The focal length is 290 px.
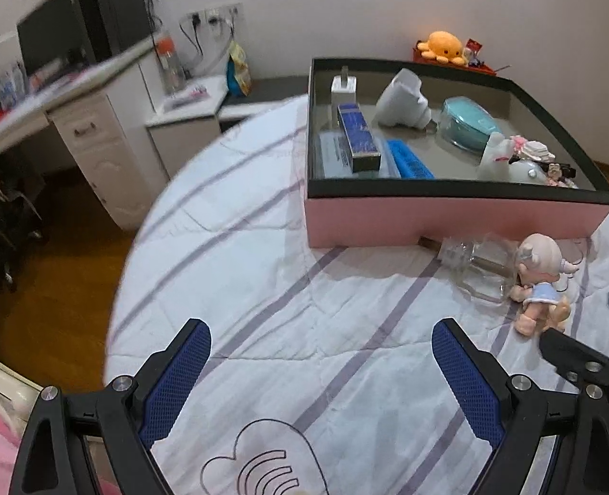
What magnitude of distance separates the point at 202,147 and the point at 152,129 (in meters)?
0.22

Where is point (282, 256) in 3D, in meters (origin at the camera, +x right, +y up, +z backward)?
(-0.015, -0.006, -0.199)

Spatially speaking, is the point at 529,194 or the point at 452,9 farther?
the point at 452,9

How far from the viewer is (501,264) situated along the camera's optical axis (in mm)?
171

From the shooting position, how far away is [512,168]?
7.52 inches

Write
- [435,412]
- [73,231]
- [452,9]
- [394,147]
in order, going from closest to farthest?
[435,412] < [394,147] < [452,9] < [73,231]

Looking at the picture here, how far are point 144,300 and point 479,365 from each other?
0.651ft

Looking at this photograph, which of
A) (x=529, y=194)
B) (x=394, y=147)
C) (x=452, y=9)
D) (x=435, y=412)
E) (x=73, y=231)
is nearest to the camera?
(x=435, y=412)

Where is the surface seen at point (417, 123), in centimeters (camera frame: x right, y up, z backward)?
(11.7, 13.0, -27.1)

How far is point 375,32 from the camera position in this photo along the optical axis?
0.98m

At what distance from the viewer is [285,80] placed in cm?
112.8

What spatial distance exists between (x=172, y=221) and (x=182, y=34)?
1252 millimetres

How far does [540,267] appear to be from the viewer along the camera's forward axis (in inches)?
5.86

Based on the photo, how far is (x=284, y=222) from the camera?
0.714 ft

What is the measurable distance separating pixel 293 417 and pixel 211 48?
1377 mm

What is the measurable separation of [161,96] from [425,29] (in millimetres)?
1183

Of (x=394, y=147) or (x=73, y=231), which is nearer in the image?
(x=394, y=147)

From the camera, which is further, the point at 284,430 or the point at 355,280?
the point at 355,280

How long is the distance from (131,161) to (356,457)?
3.679ft

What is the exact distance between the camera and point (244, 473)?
11.7 centimetres

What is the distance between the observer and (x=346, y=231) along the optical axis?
0.19 metres

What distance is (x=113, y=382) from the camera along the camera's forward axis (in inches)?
2.67

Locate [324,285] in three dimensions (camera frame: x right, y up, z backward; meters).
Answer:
(0.013, -0.024, -0.184)
